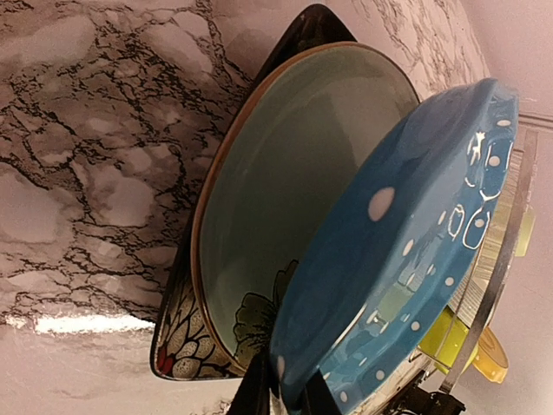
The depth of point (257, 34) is 12.8 cm.
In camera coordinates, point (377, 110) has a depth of 15.6 cm.
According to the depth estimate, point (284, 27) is 13.6 cm from the camera.
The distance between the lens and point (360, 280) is 6.1 cm.
